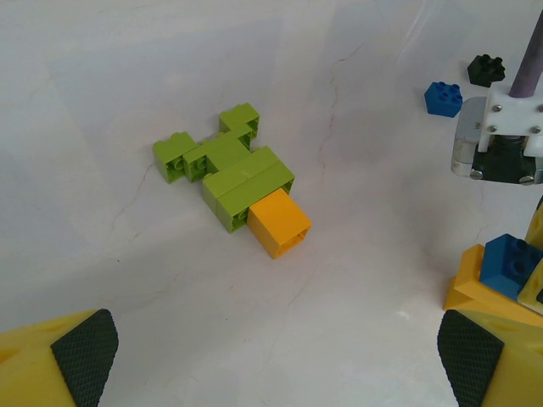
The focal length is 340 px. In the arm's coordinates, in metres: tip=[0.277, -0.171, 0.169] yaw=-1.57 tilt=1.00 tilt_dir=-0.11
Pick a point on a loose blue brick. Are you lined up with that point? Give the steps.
Loose blue brick: pixel (443, 97)
Going straight down, the gripper lands at: (243, 370)
Gap right in the picture ≈ 0.210 m
Gap up in the picture ≈ 0.270 m
Picture right, in the arm's axes = (cos(yaw), sin(yaw)) = (cos(-1.57), sin(-1.57)) = (0.001, -1.000)
Picture up, in the arm's axes = (-sin(yaw), cos(yaw)) = (1.000, 0.001)
Move = gap right × picture right + gap up × picture up = 0.210 × (0.001, -1.000) + 0.270 × (1.000, 0.001) = (0.270, -0.210) m
Goal = tip + move = (0.277, -0.171) + (0.270, -0.210) = (0.547, -0.381) m
Distance to move = √(0.270² + (-0.210)²) = 0.342 m
Lined up (within 0.02 m)? 0.342 ≥ 0.02, so no
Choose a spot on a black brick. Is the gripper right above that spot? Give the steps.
Black brick: pixel (485, 69)
Going straight down, the gripper lands at: (243, 370)
Gap right in the picture ≈ 0.277 m
Gap up in the picture ≈ 0.321 m
Picture right, in the arm's axes = (cos(yaw), sin(yaw)) = (cos(-1.57), sin(-1.57)) = (0.001, -1.000)
Picture up, in the arm's axes = (-sin(yaw), cos(yaw)) = (1.000, 0.001)
Move = gap right × picture right + gap up × picture up = 0.277 × (0.001, -1.000) + 0.321 × (1.000, 0.001) = (0.321, -0.277) m
Goal = tip + move = (0.277, -0.171) + (0.321, -0.277) = (0.598, -0.448) m
Distance to move = √(0.321² + (-0.277)²) = 0.424 m
Lined up (within 0.02 m)? 0.424 ≥ 0.02, so no
